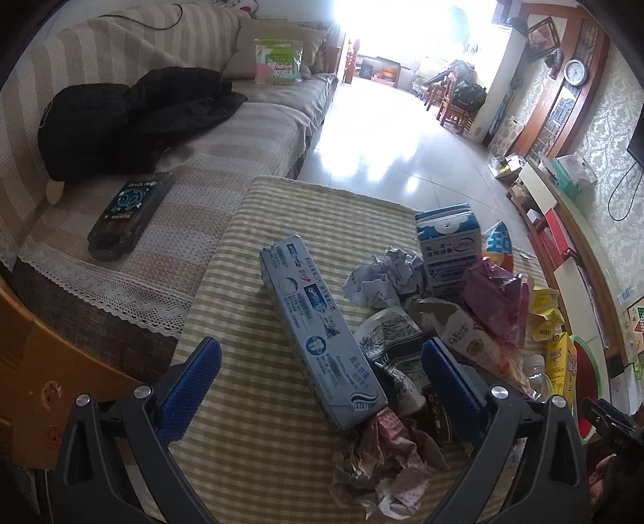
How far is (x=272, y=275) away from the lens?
0.185m

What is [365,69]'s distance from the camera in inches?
120.40

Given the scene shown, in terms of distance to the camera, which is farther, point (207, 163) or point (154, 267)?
point (207, 163)

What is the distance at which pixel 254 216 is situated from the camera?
0.280 metres

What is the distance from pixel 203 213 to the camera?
34.8 cm

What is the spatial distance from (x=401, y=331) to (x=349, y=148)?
1432mm

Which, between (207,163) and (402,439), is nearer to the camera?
(402,439)

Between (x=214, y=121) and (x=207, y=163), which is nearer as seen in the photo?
(x=207, y=163)

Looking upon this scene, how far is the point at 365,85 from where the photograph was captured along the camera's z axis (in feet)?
8.987

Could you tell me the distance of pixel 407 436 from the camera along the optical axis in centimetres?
12.9

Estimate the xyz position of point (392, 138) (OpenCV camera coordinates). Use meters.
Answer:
(0.521, -0.988, 1.606)

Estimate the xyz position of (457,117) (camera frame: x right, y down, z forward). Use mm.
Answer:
(1573, -1793, 2165)

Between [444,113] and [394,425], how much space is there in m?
3.098

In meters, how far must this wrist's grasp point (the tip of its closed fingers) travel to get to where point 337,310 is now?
0.047

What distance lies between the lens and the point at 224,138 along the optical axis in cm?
49.6

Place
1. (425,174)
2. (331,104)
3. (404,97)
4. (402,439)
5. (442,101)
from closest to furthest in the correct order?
(402,439) < (425,174) < (331,104) < (442,101) < (404,97)

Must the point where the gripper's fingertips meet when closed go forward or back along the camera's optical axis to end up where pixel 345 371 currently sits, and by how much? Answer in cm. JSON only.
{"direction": "forward", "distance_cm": 2.2}

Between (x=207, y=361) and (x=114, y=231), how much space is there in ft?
1.070

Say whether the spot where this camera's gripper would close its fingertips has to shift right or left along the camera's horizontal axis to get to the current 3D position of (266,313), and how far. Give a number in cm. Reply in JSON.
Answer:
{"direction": "left", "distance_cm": 4.9}

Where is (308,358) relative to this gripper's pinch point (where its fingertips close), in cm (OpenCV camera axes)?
(-0.9, 2.2, 2.5)

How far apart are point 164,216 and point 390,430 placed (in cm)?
40.4

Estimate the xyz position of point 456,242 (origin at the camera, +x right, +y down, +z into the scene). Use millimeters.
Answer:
(103, -22, 170)

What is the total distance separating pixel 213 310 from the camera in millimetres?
208

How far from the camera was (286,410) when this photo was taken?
6.77 inches

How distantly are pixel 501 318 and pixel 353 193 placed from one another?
0.825 ft

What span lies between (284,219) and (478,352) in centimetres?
24.3

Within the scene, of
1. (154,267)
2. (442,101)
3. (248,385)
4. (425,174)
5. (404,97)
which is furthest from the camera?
(404,97)
